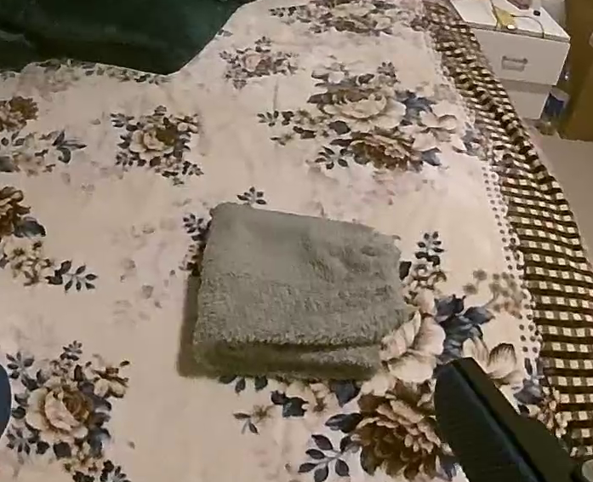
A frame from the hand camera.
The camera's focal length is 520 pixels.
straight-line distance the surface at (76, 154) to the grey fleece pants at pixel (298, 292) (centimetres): 53
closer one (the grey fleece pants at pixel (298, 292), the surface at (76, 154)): grey fleece pants at pixel (298, 292)
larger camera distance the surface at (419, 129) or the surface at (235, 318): surface at (419, 129)
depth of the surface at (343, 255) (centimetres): 70
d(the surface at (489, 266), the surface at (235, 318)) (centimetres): 43
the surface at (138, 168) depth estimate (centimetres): 89
